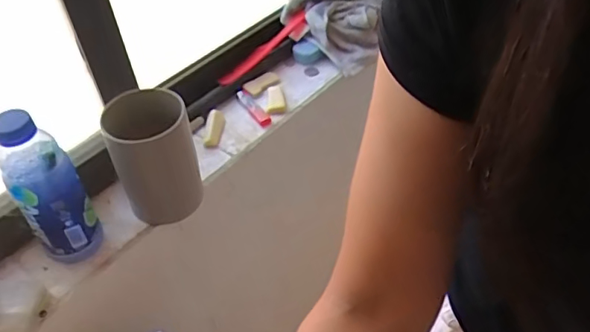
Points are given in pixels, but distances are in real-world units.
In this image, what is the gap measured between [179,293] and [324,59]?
47.1 centimetres

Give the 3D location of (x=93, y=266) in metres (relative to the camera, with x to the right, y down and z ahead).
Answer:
(-0.249, 0.124, 0.646)

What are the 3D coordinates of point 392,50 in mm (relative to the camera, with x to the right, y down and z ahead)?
(54, -64, 287)

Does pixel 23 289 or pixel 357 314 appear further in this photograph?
pixel 23 289

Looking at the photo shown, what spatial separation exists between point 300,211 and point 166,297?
11.66 inches

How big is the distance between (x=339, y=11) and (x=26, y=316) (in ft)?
2.251

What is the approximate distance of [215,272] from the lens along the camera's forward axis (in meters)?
0.889

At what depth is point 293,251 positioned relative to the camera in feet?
3.353

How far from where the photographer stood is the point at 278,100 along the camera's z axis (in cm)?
86.2

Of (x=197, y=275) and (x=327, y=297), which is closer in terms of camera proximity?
(x=327, y=297)

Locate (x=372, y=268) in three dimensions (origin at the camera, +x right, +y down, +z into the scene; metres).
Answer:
(0.051, 0.067, 0.342)

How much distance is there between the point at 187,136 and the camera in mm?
629

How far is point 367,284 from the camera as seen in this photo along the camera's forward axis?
34.6 cm

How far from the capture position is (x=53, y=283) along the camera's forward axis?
2.064 ft

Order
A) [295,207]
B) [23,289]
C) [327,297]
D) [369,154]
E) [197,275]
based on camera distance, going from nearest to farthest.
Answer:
[369,154], [327,297], [23,289], [197,275], [295,207]

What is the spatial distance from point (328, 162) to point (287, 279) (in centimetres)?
24.4

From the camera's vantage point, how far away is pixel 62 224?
598 millimetres

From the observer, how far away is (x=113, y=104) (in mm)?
629

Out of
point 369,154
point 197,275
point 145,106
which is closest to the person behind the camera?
point 369,154

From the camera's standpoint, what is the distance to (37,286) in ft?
1.975

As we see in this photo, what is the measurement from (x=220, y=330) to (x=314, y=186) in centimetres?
31.5

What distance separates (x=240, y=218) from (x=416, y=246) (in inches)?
22.15
